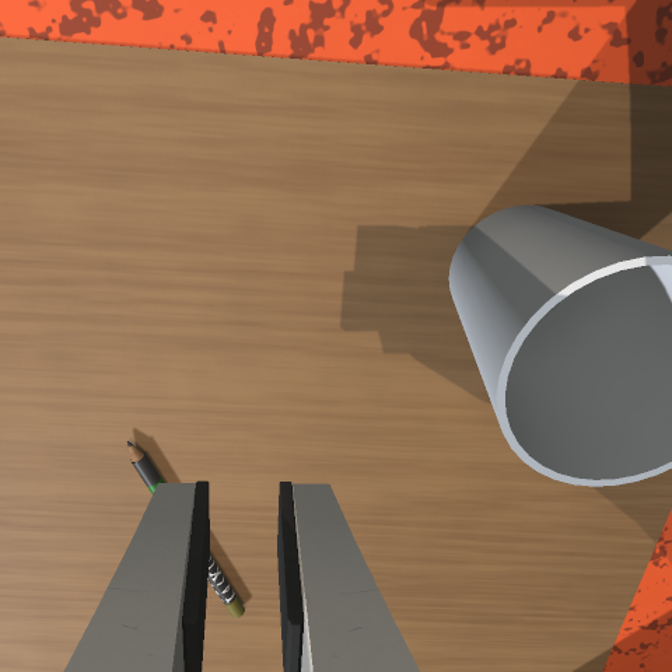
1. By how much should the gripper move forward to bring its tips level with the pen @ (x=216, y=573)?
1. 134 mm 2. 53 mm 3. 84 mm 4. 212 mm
4. 212 mm
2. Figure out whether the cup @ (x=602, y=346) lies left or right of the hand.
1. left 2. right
2. right
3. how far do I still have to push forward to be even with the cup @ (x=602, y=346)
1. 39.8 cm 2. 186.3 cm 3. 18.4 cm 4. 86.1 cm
3. 18.4 cm
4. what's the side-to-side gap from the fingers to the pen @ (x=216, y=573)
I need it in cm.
left by 1.7 cm
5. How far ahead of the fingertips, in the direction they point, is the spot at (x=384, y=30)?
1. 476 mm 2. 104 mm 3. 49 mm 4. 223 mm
4. 223 mm
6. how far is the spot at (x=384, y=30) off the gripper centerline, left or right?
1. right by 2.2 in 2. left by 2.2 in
1. right by 2.2 in
